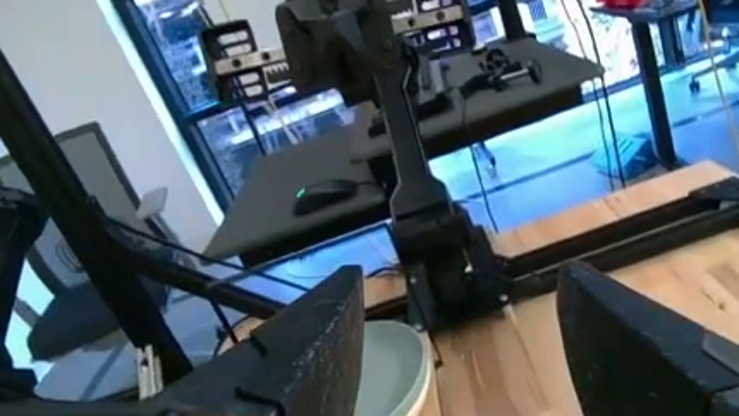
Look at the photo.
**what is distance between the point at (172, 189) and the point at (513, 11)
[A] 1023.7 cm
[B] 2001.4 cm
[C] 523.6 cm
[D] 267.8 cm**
[D] 267.8 cm

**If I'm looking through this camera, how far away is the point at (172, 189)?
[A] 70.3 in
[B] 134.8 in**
[B] 134.8 in

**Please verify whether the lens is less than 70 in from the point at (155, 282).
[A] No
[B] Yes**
[B] Yes

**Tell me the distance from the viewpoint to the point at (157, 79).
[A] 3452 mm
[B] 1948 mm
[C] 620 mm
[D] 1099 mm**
[A] 3452 mm

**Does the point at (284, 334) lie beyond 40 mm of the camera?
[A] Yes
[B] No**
[A] Yes

